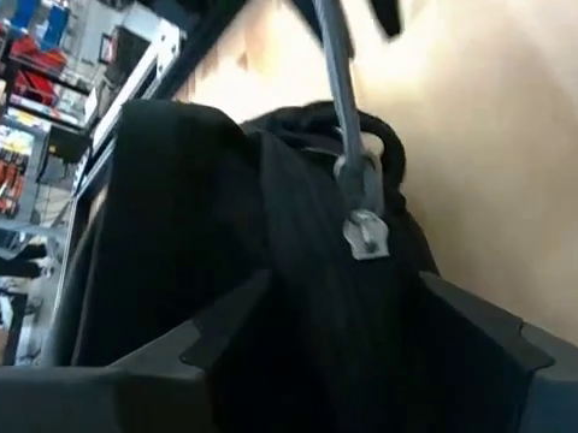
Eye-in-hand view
In this photo, of the metal zipper slider @ (365, 231) and the point at (543, 333), the one closer to the camera is the point at (543, 333).
The segment joining the point at (534, 254) and the metal zipper slider @ (365, 231) has a length of 8 cm.
Relative to the camera, the point at (39, 200) is deeper than the point at (534, 254) by 323 cm.
In this image, the depth of the point at (437, 345) is roughly 9 cm.
